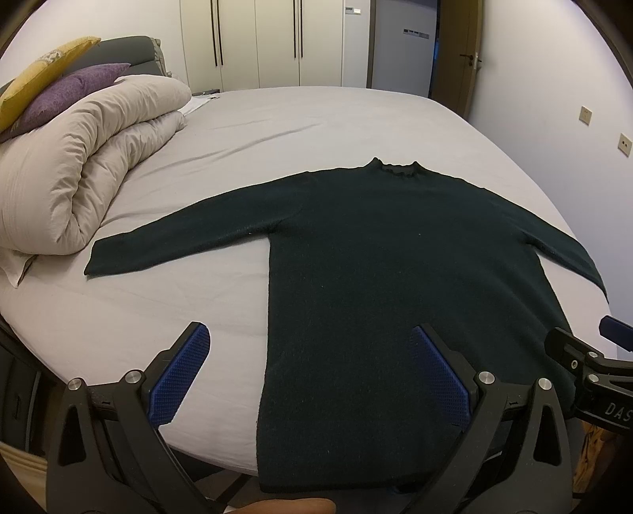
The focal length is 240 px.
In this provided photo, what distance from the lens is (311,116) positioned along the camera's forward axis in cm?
74.8

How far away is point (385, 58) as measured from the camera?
1.83 meters

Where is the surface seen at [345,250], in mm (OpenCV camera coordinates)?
(51, -9, 337)

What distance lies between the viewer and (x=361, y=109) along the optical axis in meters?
0.83

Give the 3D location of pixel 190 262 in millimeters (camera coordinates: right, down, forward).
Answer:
(-173, 7, 322)

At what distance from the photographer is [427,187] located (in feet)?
1.52

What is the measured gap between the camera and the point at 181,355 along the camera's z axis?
0.08m

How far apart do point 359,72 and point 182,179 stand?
2186 mm

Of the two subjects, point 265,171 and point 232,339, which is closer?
point 232,339

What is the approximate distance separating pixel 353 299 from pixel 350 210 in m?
0.17

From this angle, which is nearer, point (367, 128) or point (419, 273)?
point (419, 273)

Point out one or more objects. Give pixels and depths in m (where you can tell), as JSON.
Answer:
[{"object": "yellow pillow", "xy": [40, 71]}, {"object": "grey bed sheet", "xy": [277, 119], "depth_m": 0.740}, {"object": "rolled beige duvet", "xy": [79, 170]}, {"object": "dark green sweater", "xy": [396, 285], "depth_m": 0.299}, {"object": "purple pillow", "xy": [67, 95]}]

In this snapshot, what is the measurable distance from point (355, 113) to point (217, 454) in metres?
1.01

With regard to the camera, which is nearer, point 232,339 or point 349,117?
point 232,339

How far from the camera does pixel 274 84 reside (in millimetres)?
1687

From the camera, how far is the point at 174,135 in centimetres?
70.8

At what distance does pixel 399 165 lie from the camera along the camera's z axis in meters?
0.52

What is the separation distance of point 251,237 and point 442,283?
11.36 inches
